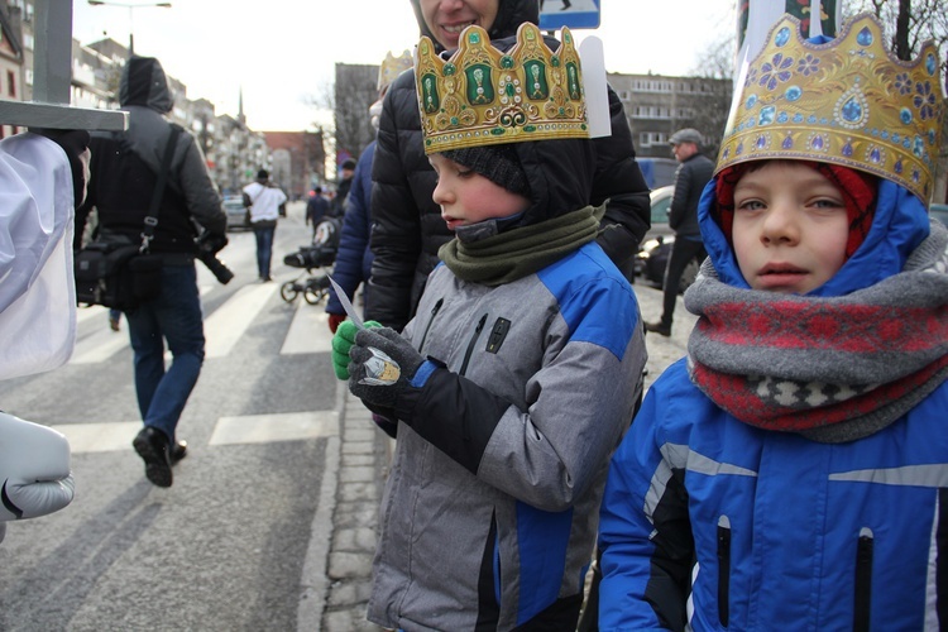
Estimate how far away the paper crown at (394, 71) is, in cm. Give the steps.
Endpoints: (376, 87), (412, 55)
Real span ≈ 30.4 cm
Span in pixels = √((412 - 376)² + (87 - 55)²) = 48 px
Focal length ≈ 780 px
Depth = focal length · real span / span in pixels = 780 · 30.4 / 48 = 494.0 cm
